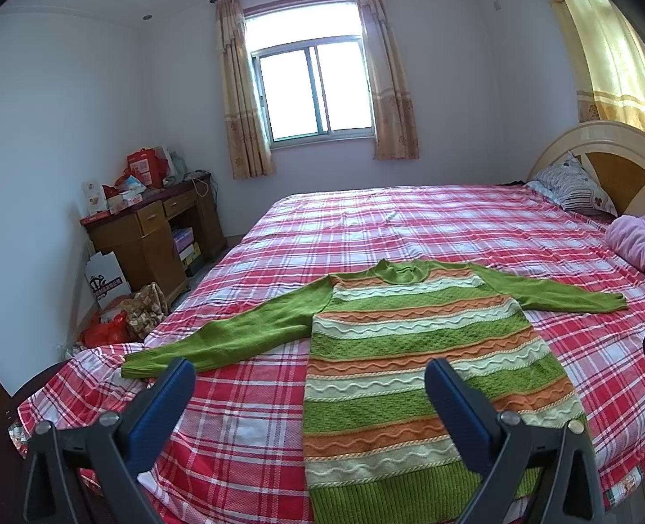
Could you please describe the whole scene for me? A bed with a red and white plaid cover fills much of the room, and a green, brown and cream striped sweater is spread out on it. A wooden desk with assorted items on top stands in the corner to the left, near a bright window with patterned curtains. Two dark gripper fingers reach in from the bottom of the view.
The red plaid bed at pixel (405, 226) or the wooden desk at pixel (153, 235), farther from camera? wooden desk
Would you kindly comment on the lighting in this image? Daylight comes in through the window, which looks overexposed, while the rest of the room is clearly visible.
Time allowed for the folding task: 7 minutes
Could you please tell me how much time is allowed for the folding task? 7 minutes
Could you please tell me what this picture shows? It shows a bedroom where a striped long-sleeved sweater is laid out on a bed, with two dark gripper jaws in the foreground.
